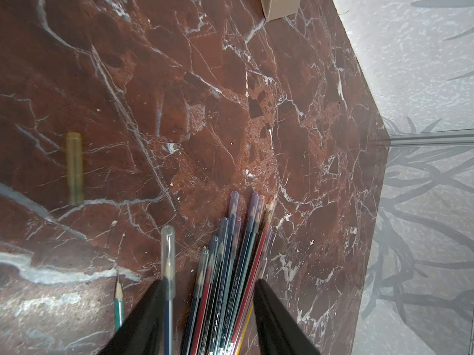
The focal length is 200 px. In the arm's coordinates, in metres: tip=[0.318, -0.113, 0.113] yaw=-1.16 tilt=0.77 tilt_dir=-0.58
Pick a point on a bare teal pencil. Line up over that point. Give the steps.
Bare teal pencil: at (119, 303)
Where the gripper would land: (136, 231)
Offset right in the picture ~ -0.016 m
Offset up in the picture ~ -0.055 m
Picture right, in the arm's axes = (cos(yaw), sin(yaw)) = (cos(-1.16), sin(-1.16)) = (0.399, -0.917)
Picture up, in the arm's axes = (-sin(yaw), cos(yaw)) = (0.917, 0.399)
Move = offset right * picture right + offset up * picture up = -0.016 * (0.399, -0.917) + (-0.055) * (0.917, 0.399) = (-0.057, -0.007) m
New position = tip + move = (0.318, -0.113) + (-0.057, -0.007) = (0.261, -0.120) m
Length of the move = sqrt((-0.057)**2 + (-0.007)**2) = 0.057 m
Lined up already (within 0.02 m)? 0.057 >= 0.02, so no
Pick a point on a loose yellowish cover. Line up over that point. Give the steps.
Loose yellowish cover: at (75, 168)
Where the gripper would land: (136, 231)
Offset right in the picture ~ -0.043 m
Offset up in the picture ~ 0.052 m
Picture right, in the arm's axes = (cos(yaw), sin(yaw)) = (cos(-1.16), sin(-1.16)) = (0.399, -0.917)
Picture up, in the arm's axes = (-sin(yaw), cos(yaw)) = (0.917, 0.399)
Move = offset right * picture right + offset up * picture up = -0.043 * (0.399, -0.917) + 0.052 * (0.917, 0.399) = (0.031, 0.060) m
New position = tip + move = (0.318, -0.113) + (0.031, 0.060) = (0.349, -0.053) m
Length of the move = sqrt(0.031**2 + 0.060**2) = 0.068 m
Lined up already (within 0.02 m)? 0.068 >= 0.02, so no
